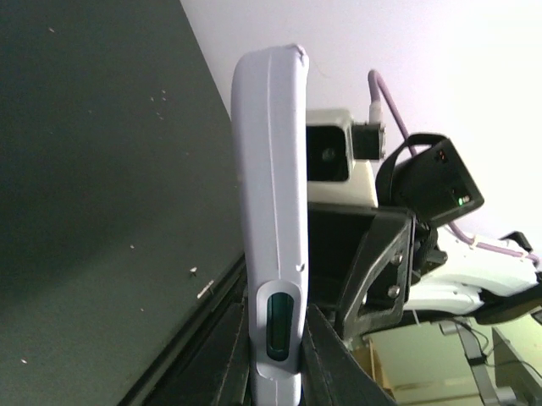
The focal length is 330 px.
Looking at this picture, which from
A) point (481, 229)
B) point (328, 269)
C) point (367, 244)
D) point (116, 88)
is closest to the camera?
point (367, 244)

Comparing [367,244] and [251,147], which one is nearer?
[251,147]

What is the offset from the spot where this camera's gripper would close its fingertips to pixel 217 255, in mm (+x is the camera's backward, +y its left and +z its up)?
(-368, 76, -36)

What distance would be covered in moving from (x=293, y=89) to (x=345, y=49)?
0.676m

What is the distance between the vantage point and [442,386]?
106.44 inches

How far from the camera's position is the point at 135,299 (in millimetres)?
306

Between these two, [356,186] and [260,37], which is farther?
[260,37]

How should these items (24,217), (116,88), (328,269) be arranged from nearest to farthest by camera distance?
1. (328,269)
2. (24,217)
3. (116,88)

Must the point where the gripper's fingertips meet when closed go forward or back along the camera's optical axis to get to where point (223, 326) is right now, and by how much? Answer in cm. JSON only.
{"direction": "back", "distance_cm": 1.9}

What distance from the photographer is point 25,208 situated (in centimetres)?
24.0

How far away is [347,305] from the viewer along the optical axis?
152mm

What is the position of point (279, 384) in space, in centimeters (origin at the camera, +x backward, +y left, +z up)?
(-8.7, -0.2, -4.7)

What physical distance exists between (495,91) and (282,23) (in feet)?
1.420

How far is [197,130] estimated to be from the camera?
532 mm

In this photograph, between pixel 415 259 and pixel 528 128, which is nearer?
pixel 415 259

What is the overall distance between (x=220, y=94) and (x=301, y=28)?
0.219 metres

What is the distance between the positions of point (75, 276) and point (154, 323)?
3.62 inches

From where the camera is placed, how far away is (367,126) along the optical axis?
0.656ft

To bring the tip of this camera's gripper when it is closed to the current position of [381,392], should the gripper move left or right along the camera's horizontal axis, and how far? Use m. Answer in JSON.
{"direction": "right", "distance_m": 0.017}

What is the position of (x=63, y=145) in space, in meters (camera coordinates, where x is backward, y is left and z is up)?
(-0.287, 0.181, 0.053)

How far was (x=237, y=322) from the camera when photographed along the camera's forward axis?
0.264 feet

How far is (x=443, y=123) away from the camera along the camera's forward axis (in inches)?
25.80

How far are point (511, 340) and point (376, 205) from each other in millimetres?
890

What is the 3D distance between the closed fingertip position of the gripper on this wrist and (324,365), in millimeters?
33

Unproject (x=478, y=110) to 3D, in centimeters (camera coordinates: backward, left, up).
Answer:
(-63.4, -39.8, 18.4)

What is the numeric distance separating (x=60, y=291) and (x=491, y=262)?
43.8cm

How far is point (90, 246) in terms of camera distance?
279mm
